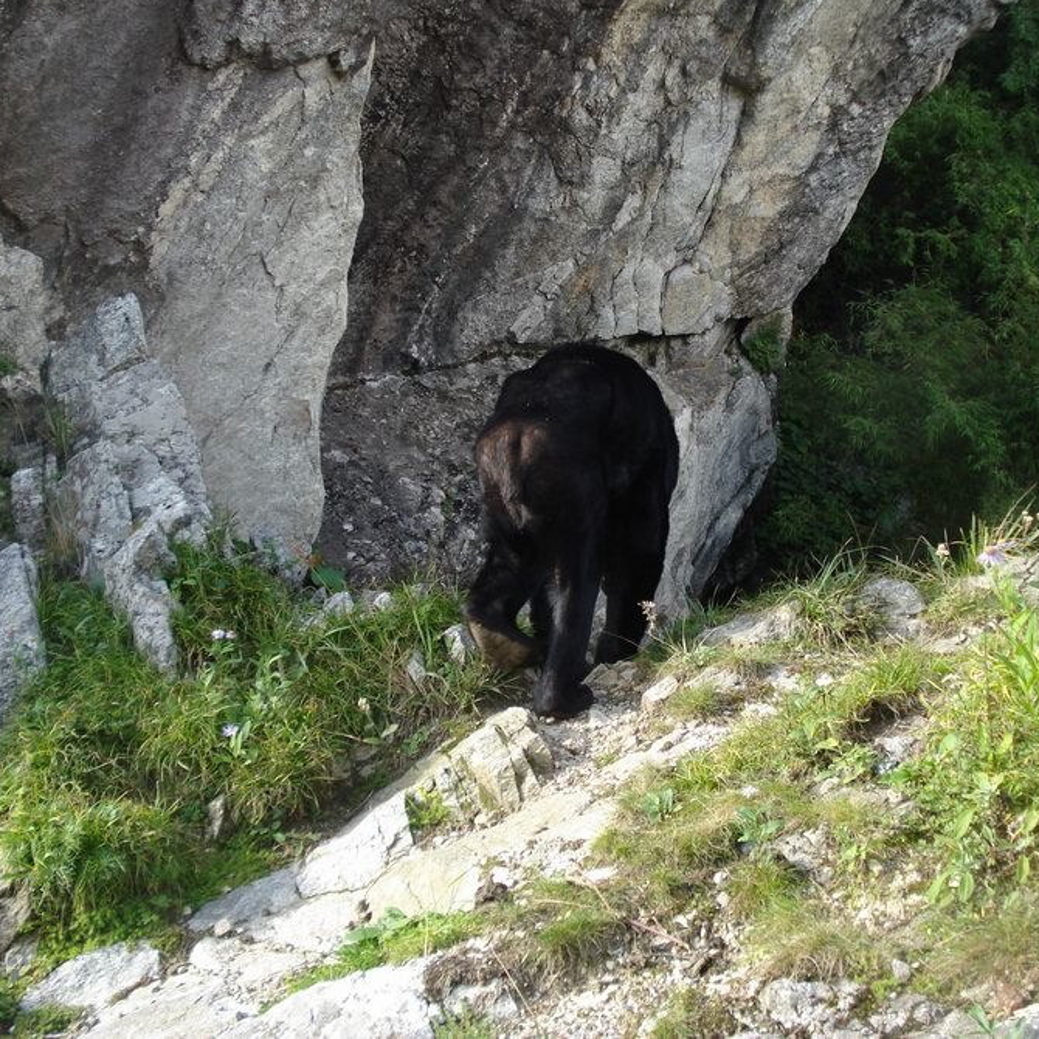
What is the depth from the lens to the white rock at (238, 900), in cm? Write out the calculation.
Edge pixels: (187, 928), (297, 879)
Actual span across the line of sight ≈ 41.4 cm
Apparent span = √((297 - 187)² + (928 - 879)²) = 120 px
Focal length ≈ 1380 px
Depth = focal length × actual span / apparent span = 1380 × 41.4 / 120 = 476.1 cm
